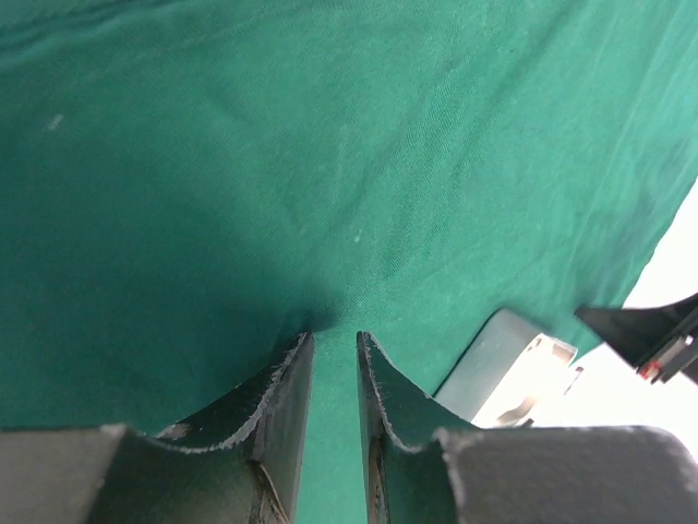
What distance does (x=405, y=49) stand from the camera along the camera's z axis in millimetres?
118

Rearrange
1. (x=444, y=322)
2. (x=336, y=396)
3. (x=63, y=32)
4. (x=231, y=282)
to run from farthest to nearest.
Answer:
(x=444, y=322) → (x=336, y=396) → (x=231, y=282) → (x=63, y=32)

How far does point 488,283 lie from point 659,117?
7.25 inches

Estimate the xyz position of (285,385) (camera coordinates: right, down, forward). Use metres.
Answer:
(-0.017, 0.030, 0.104)

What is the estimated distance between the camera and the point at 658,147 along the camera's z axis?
0.326 meters

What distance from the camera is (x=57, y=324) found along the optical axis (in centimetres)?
9.3

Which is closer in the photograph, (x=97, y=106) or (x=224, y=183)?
(x=97, y=106)

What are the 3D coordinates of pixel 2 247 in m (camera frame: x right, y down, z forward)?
(-0.066, -0.003, 0.079)

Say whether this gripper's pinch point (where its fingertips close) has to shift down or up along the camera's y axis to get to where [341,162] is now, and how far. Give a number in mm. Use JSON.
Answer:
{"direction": "up", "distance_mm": 54}

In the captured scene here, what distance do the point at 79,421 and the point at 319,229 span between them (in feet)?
0.268

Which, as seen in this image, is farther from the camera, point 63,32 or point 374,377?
point 374,377

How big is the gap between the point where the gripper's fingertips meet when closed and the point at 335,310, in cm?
1.2

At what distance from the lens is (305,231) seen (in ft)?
0.421

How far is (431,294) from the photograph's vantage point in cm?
20.2

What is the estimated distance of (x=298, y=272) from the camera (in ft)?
0.443

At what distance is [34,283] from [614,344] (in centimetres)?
47.1

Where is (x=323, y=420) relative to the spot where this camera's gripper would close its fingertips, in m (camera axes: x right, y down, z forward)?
(-0.006, 0.045, 0.041)

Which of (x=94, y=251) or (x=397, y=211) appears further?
(x=397, y=211)

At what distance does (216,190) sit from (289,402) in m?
0.058

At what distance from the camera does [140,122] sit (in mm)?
85

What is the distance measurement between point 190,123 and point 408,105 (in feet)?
0.221

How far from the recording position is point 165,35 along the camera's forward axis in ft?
0.264

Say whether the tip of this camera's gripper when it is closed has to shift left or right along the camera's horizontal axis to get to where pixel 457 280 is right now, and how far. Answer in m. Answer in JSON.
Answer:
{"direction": "right", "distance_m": 0.059}

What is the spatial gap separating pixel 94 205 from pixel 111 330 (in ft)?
0.106

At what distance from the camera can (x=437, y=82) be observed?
0.133m

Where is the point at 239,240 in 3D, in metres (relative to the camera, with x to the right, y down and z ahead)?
(-0.031, -0.007, 0.114)

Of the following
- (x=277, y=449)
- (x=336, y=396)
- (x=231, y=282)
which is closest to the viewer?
(x=277, y=449)
